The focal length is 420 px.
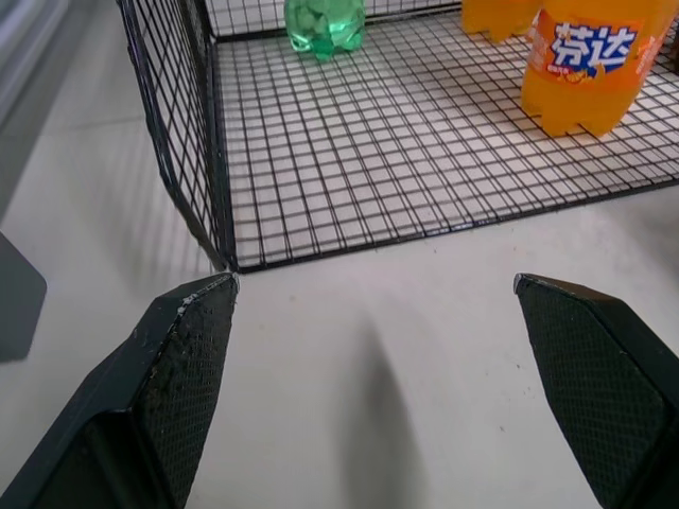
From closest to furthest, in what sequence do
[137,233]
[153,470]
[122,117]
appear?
1. [153,470]
2. [137,233]
3. [122,117]

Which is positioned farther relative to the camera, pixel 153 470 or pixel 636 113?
pixel 636 113

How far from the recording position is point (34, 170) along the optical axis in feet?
0.82

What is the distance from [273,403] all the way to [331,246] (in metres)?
0.08

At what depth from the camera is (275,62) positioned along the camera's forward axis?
32.8cm

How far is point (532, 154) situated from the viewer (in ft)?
0.78

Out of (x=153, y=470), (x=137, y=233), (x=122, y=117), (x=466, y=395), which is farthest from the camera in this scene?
(x=122, y=117)

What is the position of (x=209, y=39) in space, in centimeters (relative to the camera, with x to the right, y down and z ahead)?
(-11.0, -18.4, 35.2)

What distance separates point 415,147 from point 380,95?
0.07 meters

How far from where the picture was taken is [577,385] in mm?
77

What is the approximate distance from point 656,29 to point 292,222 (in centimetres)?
19.7

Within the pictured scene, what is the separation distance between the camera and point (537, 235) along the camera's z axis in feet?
0.64

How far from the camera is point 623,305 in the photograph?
7.4 centimetres

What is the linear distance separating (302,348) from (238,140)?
0.506 feet

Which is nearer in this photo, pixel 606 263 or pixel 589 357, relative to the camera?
pixel 589 357

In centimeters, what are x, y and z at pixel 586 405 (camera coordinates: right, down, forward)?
(4.4, 2.7, 7.4)

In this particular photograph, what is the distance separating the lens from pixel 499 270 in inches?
7.12

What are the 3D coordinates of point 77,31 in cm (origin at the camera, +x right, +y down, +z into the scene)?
(-23.8, -20.6, 37.6)

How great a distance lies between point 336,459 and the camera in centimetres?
13.2

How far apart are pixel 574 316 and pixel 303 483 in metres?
0.09

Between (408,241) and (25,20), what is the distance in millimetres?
295

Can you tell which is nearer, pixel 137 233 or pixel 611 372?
pixel 611 372

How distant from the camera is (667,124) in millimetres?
253
